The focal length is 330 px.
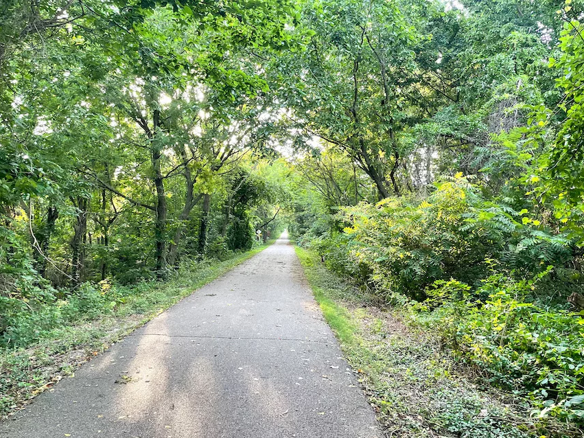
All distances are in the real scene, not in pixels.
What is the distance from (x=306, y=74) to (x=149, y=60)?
5612 millimetres

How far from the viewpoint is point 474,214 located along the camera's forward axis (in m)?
6.48

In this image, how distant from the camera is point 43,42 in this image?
417cm

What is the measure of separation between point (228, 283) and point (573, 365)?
30.7 feet

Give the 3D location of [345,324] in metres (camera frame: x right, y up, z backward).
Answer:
(1.03, -2.03, -6.32)

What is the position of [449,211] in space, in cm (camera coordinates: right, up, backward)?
(334, 17, -698)

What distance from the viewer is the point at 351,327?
6.14 m

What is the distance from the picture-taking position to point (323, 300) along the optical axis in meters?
8.57

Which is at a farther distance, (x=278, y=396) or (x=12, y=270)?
(x=12, y=270)

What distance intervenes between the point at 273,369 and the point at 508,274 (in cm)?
452

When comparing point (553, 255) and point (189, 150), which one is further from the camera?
point (189, 150)

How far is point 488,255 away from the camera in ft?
21.8

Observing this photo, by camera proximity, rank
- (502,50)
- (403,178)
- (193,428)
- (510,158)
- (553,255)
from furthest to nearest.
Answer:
1. (403,178)
2. (502,50)
3. (510,158)
4. (553,255)
5. (193,428)

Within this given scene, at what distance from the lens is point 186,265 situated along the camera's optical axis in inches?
578

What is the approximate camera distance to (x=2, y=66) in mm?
4718

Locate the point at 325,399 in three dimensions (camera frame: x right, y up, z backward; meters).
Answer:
(0.36, -1.96, -3.55)

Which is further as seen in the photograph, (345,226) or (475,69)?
(345,226)

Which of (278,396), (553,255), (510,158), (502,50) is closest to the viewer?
(278,396)

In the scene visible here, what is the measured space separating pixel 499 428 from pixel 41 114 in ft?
29.2

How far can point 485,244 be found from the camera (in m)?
6.72

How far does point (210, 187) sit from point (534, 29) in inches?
508

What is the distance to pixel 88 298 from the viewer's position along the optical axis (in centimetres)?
766

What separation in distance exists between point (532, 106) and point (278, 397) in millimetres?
4208
